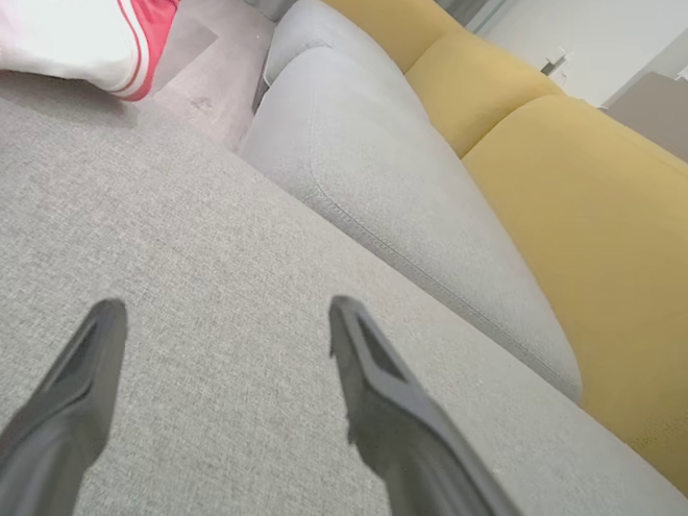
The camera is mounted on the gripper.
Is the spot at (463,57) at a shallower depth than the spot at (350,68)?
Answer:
No.
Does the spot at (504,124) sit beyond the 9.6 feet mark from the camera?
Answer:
No.
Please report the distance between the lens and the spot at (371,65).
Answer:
Approx. 5.6 feet.
